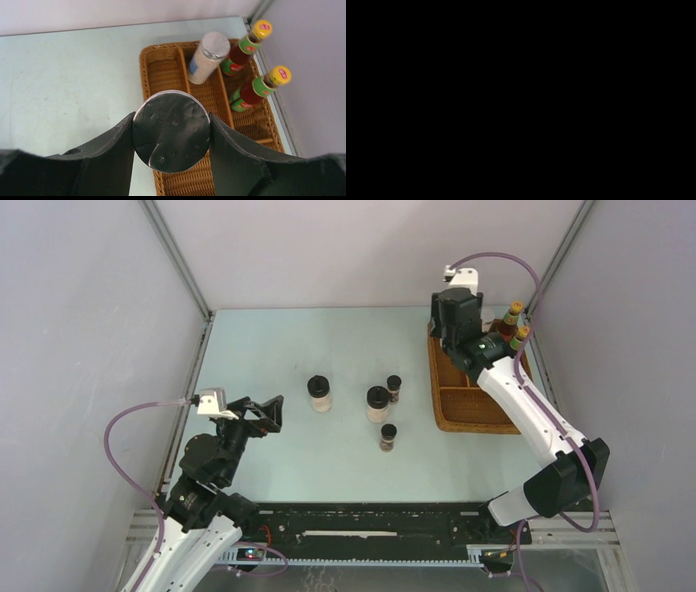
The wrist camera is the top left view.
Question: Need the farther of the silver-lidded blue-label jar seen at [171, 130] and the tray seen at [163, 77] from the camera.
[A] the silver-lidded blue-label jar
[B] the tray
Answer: [B] the tray

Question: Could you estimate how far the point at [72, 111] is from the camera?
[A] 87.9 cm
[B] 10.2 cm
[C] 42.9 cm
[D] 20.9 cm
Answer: [C] 42.9 cm

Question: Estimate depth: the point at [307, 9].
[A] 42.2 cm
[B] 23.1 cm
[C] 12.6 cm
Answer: [A] 42.2 cm

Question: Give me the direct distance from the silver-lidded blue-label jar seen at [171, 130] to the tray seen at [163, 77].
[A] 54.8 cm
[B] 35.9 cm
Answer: [B] 35.9 cm

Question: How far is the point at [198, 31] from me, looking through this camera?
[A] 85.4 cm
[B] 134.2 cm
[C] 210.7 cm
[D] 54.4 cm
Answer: [D] 54.4 cm

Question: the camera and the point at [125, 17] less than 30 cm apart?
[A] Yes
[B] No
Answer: [B] No

